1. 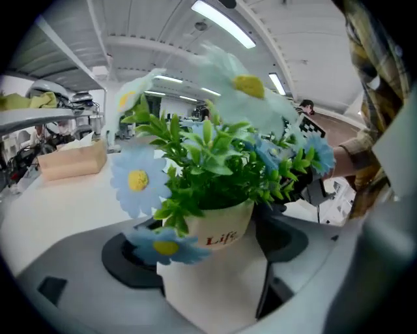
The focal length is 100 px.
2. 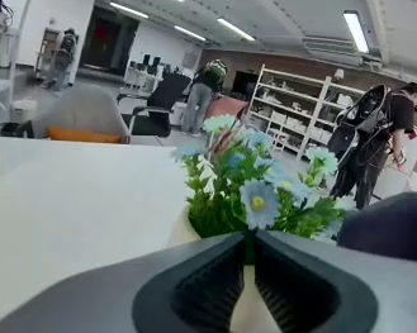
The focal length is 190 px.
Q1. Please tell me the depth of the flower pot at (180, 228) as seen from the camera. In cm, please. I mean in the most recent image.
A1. 19 centimeters

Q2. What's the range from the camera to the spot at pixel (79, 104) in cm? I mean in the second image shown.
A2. 91 centimeters

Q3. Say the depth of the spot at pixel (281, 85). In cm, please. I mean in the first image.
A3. 195 centimeters

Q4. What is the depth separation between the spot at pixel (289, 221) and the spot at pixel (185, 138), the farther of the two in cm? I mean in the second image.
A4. 312 centimeters

